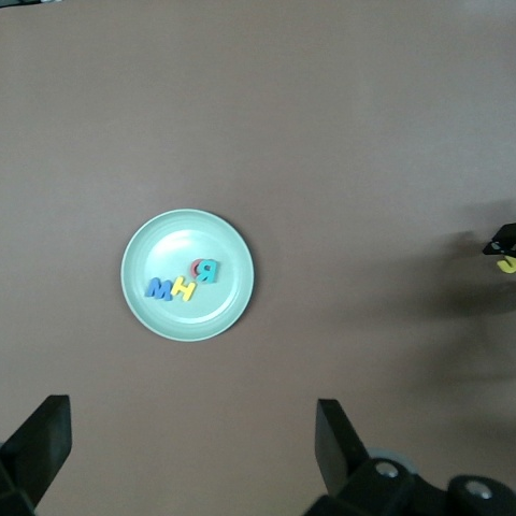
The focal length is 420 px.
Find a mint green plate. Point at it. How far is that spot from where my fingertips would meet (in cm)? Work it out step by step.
Where the fingertips would meet: at (194, 420), depth ≈ 16.4 cm
Mint green plate: at (180, 237), depth ≈ 63.9 cm
Ahead = object depth - fingertip depth = 63.9 - 16.4 = 47.5 cm
Right of the fingertips ≈ -5.1 cm
Down from the fingertips ≈ -10.1 cm
Straight-line distance = sqrt(ahead^2 + right^2 + down^2) = sqrt(47.5^2 + (-5.1)^2 + (-10.1)^2) = 48.8 cm
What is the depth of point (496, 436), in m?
0.636
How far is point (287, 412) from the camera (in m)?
0.656
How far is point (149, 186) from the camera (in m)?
0.642
